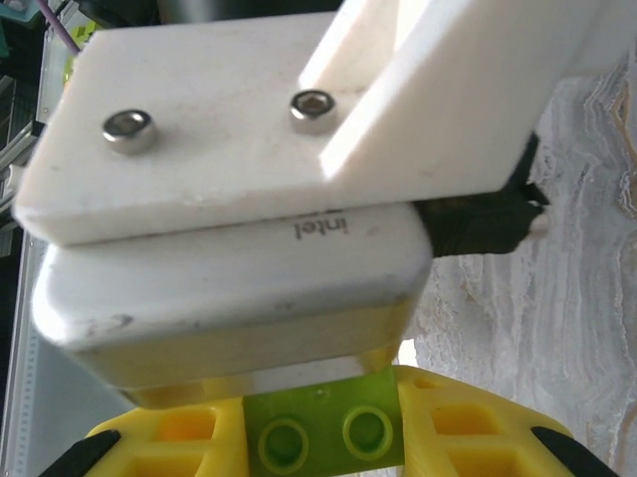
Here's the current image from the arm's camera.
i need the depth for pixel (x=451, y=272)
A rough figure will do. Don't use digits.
nine inches
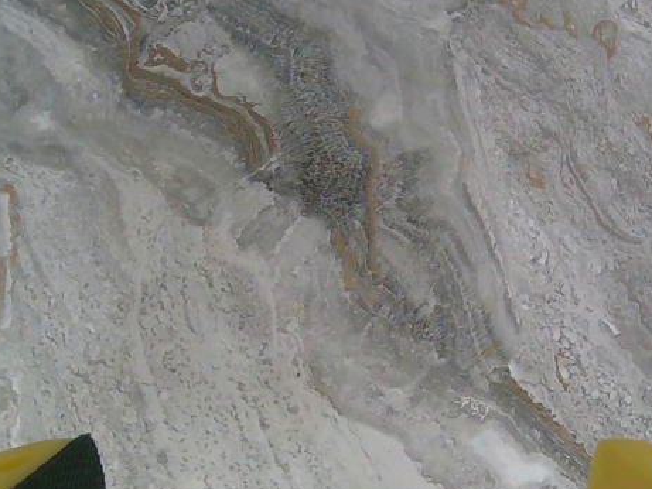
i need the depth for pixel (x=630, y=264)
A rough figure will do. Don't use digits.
nine inches
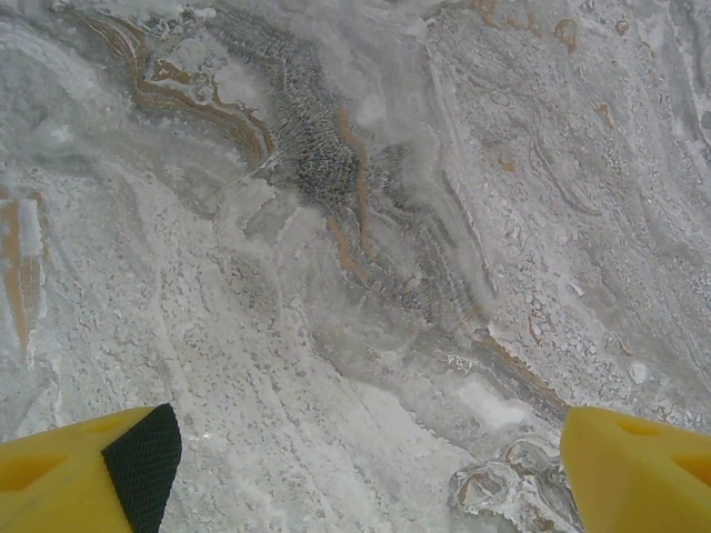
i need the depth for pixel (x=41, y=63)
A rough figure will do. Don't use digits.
six inches
